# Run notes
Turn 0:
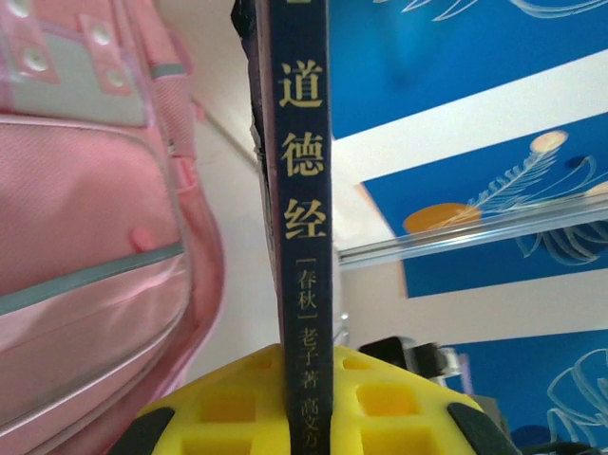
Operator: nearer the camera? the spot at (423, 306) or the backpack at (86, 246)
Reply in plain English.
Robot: Should be the backpack at (86, 246).
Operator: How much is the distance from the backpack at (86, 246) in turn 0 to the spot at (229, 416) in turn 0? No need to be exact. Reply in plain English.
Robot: My estimate is 20 cm.
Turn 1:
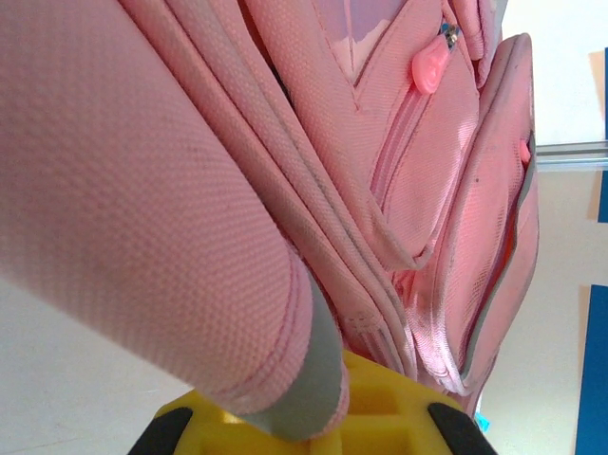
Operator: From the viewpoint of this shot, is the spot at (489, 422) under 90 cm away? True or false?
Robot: True
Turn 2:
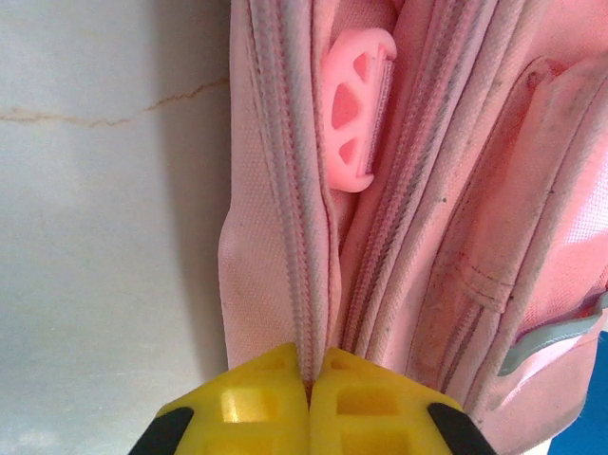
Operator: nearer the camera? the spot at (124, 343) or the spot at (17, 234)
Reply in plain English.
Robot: I'd say the spot at (17, 234).
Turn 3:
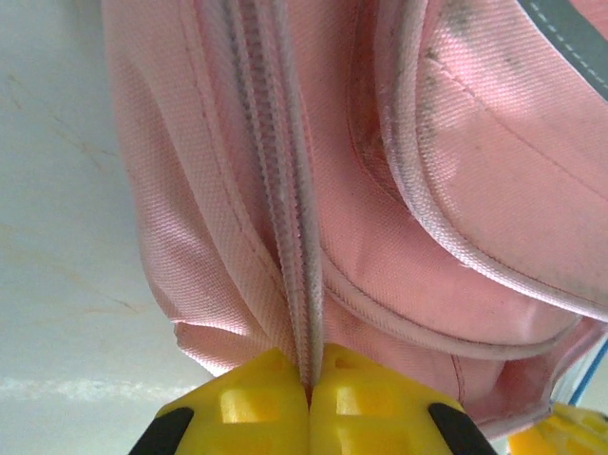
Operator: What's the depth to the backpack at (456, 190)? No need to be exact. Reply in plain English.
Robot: Somewhere near 10 cm.
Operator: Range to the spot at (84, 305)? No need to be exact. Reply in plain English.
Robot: Looks like 11 cm.
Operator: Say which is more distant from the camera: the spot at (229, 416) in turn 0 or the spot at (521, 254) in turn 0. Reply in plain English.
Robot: Probably the spot at (521, 254) in turn 0.
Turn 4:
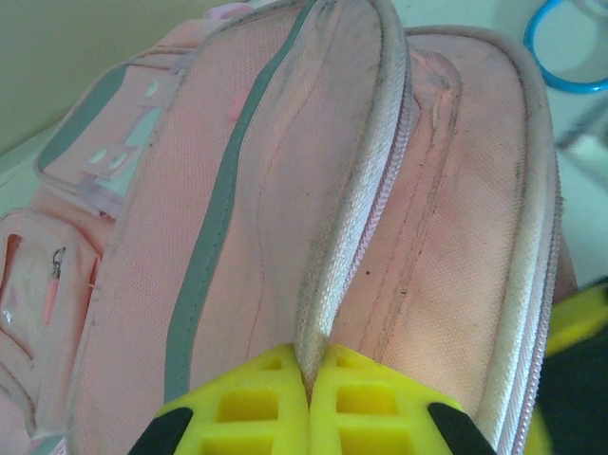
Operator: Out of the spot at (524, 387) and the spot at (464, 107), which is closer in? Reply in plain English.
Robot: The spot at (524, 387) is nearer.
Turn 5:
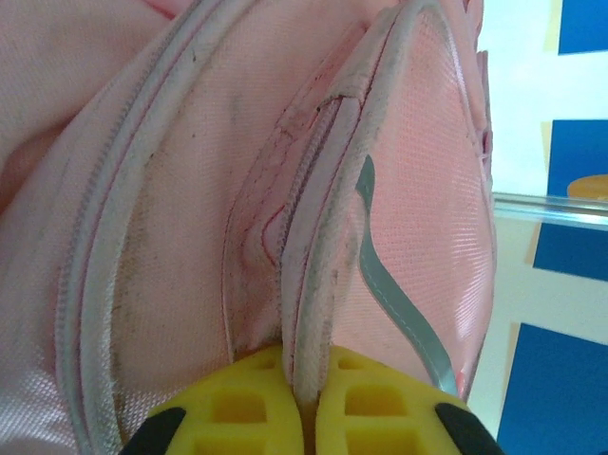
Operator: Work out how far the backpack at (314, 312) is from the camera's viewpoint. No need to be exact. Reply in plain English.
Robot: Close to 7 cm.
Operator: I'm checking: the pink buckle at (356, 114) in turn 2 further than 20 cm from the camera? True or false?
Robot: False
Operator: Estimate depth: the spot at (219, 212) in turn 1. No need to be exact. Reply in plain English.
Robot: About 5 cm.
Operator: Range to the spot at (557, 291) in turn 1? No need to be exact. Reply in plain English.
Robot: Maybe 65 cm.
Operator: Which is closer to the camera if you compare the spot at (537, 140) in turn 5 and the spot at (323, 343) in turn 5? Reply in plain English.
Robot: Pretty sure it's the spot at (323, 343) in turn 5.
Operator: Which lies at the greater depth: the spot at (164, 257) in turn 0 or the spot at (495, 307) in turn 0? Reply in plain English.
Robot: That's the spot at (495, 307) in turn 0.
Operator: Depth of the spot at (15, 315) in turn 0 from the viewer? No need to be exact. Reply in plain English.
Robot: 19 cm, roughly.
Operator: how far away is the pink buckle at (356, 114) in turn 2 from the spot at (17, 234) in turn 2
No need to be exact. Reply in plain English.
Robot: 7 cm
